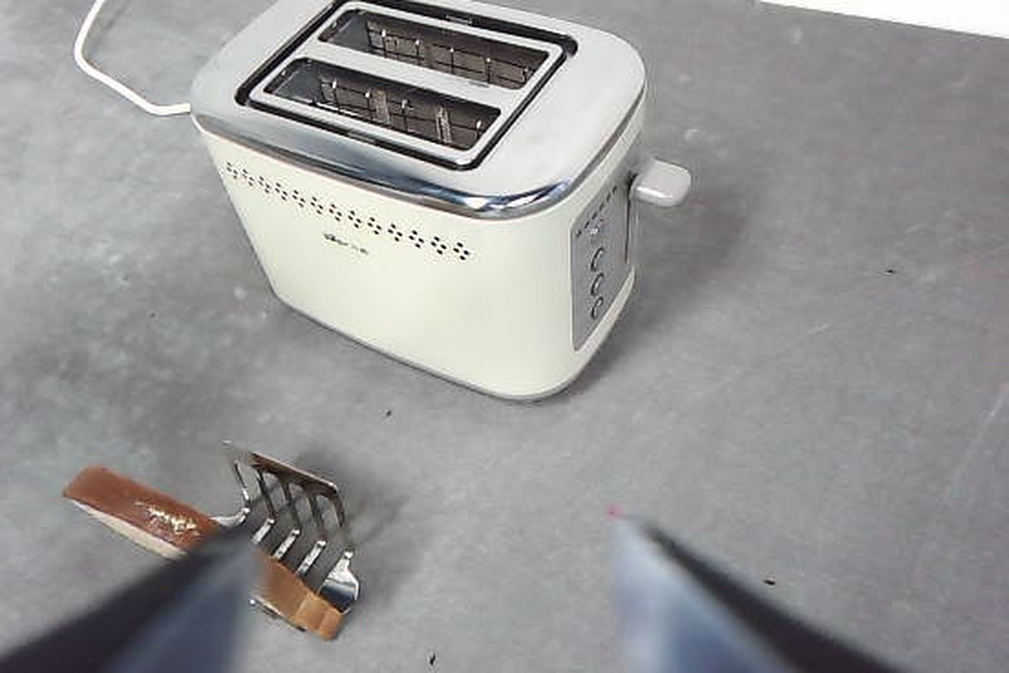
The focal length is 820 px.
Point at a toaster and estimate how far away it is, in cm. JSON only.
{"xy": [424, 271], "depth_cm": 44.0}
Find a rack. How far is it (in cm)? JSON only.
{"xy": [298, 518], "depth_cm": 48.6}
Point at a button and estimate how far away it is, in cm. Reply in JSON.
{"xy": [662, 181], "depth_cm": 43.6}
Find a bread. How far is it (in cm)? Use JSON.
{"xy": [141, 511], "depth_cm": 36.2}
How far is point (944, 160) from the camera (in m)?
0.59
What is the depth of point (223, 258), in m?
0.65
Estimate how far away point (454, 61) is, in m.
0.47
